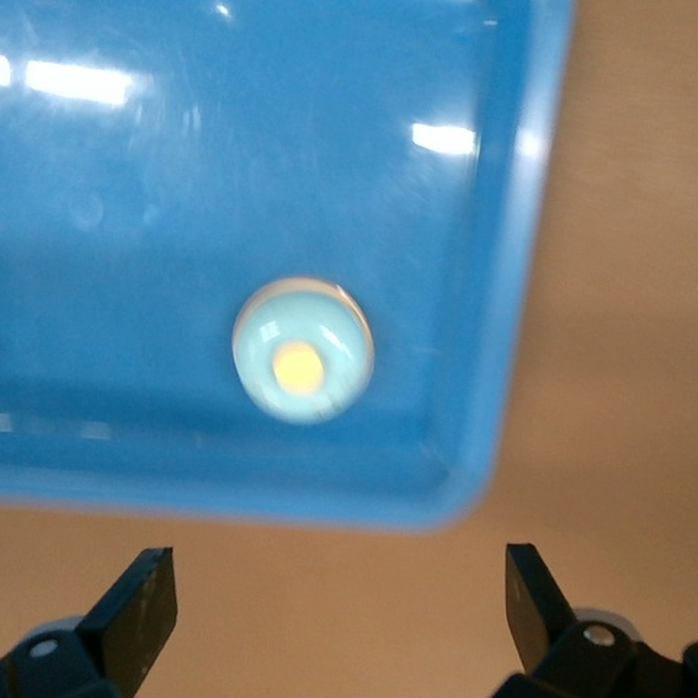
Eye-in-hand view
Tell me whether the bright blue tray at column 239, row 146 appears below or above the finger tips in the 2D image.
above
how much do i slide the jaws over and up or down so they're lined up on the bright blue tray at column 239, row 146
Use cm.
left: 5.0, then up: 14.1
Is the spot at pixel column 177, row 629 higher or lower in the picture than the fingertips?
lower
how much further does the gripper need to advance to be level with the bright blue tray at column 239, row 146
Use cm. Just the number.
10.5
